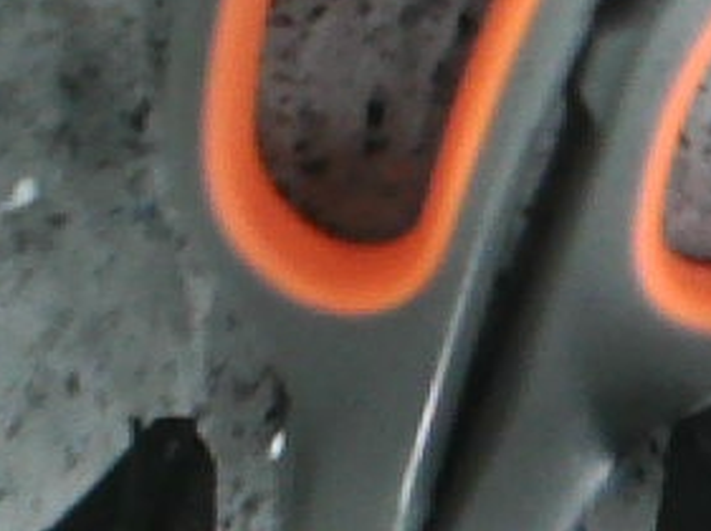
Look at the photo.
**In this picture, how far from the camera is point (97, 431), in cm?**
Around 13.9 cm.

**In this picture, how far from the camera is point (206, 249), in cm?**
Around 11.7 cm.

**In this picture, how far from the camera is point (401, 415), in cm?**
Around 12.0 cm.

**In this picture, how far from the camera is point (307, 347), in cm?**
Around 11.9 cm.

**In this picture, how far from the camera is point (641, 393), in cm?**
Around 11.6 cm.

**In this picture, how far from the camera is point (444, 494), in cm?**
Around 12.7 cm.

